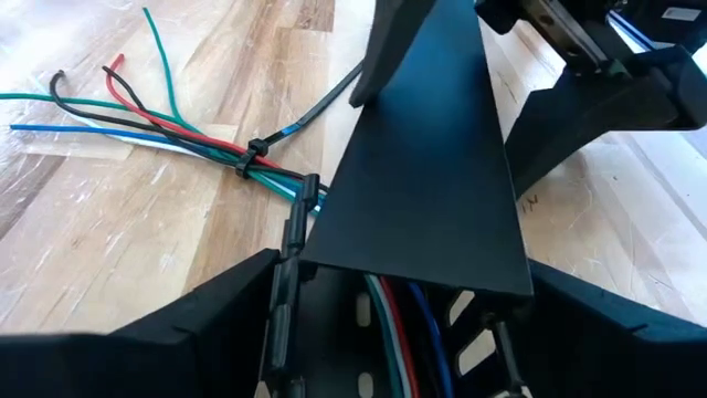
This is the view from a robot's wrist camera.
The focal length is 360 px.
Input: Which object, pixel (597, 339) or pixel (46, 317), has more distance to the camera?
Output: pixel (46, 317)
Input: Distance between pixel (637, 240) and pixel (224, 233) please
Output: roughly 18.2 centimeters
Input: is pixel (209, 341) behind pixel (66, 326) depth-wise
Return a boolean.
Output: false
Input: Tell me the distance from the viewpoint to pixel (224, 233).
Output: roughly 14.1 centimeters
Input: quick check: pixel (534, 290) or pixel (637, 240) closer to cam?
Output: pixel (534, 290)
Input: How far would I have to move to get from pixel (534, 290) to pixel (46, 317) in a straight line?
Output: roughly 14.4 centimeters
Input: How far apart are pixel (66, 326) and pixel (597, 339) in real space, point to point?
Output: roughly 14.4 centimeters
